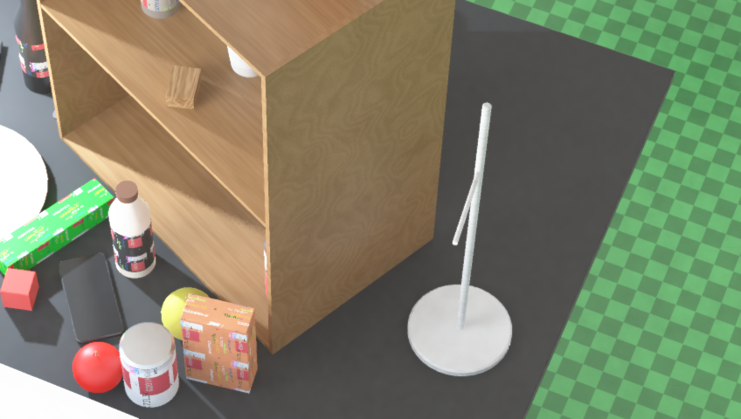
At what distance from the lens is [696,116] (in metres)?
4.074

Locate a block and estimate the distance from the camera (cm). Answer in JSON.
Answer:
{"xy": [183, 87], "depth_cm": 258.1}

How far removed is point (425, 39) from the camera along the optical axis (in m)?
2.443

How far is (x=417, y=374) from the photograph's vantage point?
8.933 ft

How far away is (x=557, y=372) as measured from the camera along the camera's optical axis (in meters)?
3.709

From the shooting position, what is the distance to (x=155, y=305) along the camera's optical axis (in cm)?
277.6

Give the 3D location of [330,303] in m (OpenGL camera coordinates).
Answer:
(-0.056, -0.132, -2.756)

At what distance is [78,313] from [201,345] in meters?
0.229

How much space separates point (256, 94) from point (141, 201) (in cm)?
23.6

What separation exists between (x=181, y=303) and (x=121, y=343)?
12.3cm

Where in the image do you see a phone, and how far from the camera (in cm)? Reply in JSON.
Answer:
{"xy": [91, 298], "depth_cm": 277.0}

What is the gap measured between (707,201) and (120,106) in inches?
56.98

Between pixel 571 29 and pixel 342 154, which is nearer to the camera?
pixel 342 154

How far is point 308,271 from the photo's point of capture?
2641 millimetres

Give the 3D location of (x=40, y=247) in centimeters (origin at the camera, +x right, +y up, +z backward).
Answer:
(-46.9, -5.4, -278.8)

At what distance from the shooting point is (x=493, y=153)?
2948mm

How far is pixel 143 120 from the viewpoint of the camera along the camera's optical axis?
9.702ft

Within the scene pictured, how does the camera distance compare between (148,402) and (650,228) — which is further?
(650,228)
